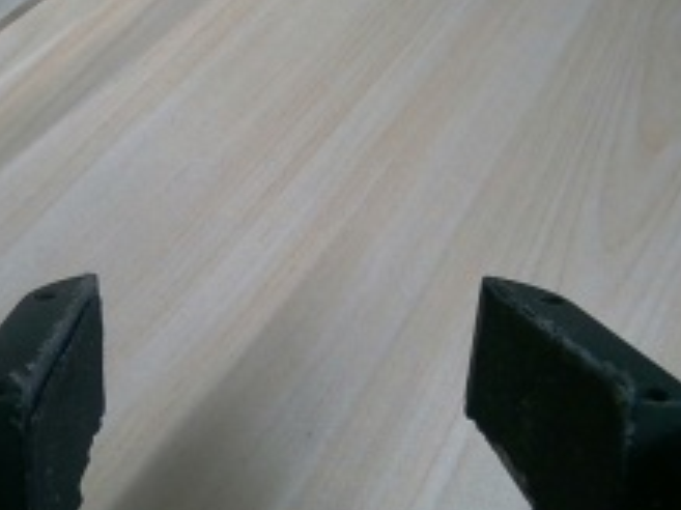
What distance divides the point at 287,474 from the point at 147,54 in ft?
0.372

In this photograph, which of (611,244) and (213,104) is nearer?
(213,104)

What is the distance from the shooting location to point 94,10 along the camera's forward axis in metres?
0.177

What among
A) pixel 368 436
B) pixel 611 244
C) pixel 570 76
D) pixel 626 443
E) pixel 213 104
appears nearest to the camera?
pixel 626 443

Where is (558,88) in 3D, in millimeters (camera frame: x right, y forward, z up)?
(65, 222, 51)

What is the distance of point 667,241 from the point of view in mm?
208

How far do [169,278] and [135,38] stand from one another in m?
0.070

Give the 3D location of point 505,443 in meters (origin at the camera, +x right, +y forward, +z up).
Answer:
(0.019, 0.085, -0.023)

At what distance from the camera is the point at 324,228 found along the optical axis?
17.1 centimetres

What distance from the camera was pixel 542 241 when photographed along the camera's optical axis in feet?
0.633

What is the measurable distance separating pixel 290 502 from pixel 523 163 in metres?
0.118

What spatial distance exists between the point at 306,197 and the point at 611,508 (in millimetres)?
119

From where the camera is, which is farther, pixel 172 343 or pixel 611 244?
pixel 611 244

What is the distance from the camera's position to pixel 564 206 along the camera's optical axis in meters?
0.201

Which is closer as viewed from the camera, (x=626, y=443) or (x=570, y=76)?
(x=626, y=443)

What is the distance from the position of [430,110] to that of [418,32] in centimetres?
2.9

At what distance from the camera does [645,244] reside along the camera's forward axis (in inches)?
8.04

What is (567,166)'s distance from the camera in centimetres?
20.8

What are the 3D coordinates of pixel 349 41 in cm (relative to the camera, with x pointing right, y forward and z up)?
(0.2, 20.2, 6.2)

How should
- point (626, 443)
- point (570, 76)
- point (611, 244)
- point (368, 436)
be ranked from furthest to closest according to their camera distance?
1. point (570, 76)
2. point (611, 244)
3. point (368, 436)
4. point (626, 443)

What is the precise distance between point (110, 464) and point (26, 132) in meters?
0.082

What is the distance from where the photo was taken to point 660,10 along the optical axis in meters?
0.256

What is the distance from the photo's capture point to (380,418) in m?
0.154
